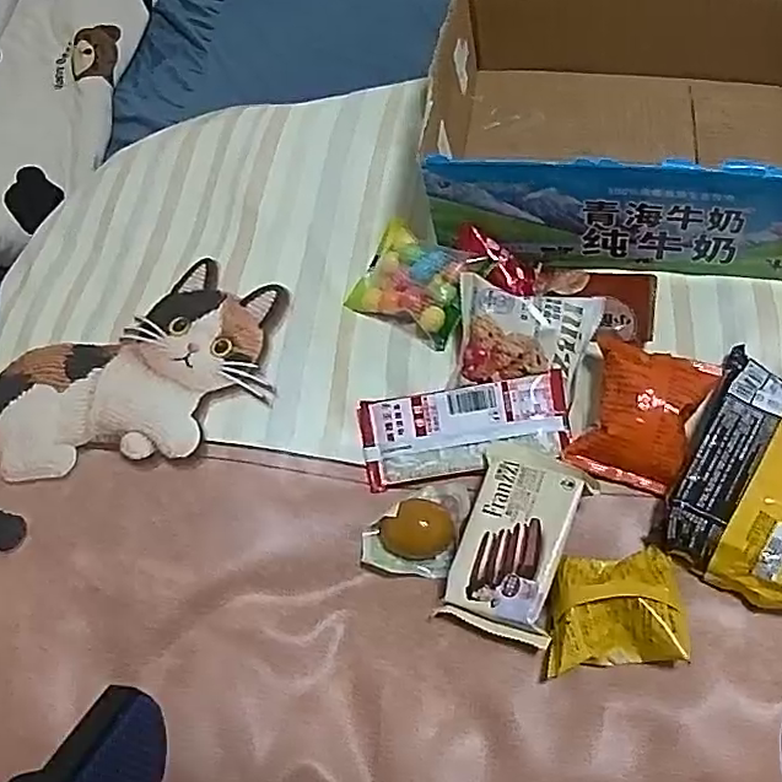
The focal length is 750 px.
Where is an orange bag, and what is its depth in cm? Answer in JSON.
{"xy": [641, 413], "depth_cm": 44.4}
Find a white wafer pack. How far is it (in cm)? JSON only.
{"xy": [512, 541], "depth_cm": 43.0}
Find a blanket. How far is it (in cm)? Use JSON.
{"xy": [270, 691], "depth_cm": 41.1}
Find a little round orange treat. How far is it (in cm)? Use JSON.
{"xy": [418, 529], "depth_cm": 44.7}
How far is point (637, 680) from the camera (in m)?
0.41
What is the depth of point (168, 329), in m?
0.48
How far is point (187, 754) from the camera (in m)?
0.39
